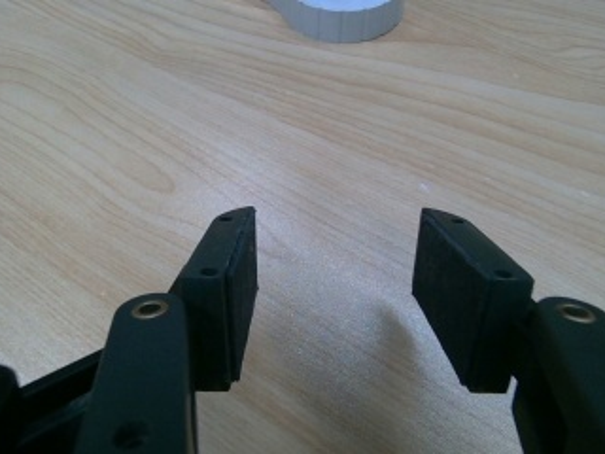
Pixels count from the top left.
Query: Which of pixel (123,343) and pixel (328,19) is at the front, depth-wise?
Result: Pixel (123,343) is nearer.
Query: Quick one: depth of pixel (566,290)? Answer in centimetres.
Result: Looks like 12.1 cm.
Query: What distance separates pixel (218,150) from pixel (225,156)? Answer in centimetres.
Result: It comes to 0.4 cm.
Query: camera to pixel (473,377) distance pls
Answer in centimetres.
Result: It's 7.3 cm away.
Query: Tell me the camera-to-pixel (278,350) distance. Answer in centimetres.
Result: Its depth is about 11.2 cm.
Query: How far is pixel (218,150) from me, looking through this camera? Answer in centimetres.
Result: Approximately 15.2 cm.
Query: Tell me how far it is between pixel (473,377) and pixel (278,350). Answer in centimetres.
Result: About 5.4 cm apart.
